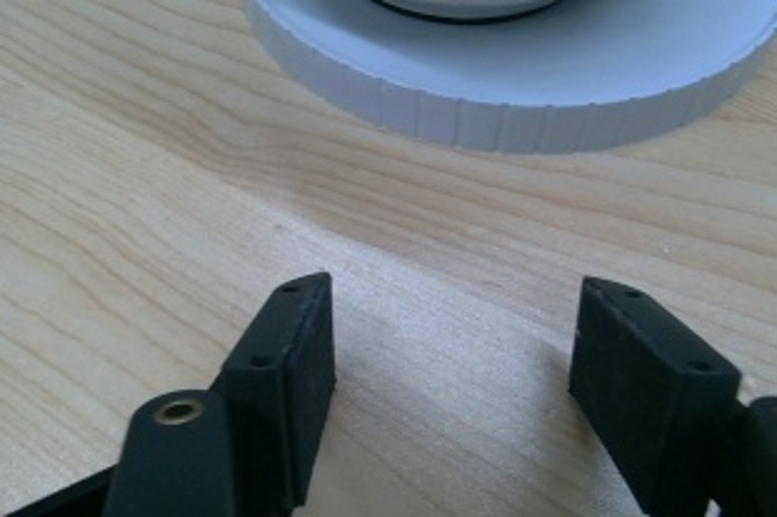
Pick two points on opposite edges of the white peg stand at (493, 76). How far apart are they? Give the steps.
True span ≈ 12.2 cm
Edges: (293, 76), (750, 76)
Span in pixels = 750 - 293 = 457 px
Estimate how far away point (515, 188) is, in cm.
13.2
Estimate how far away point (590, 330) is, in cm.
8.8
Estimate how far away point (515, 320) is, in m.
0.115
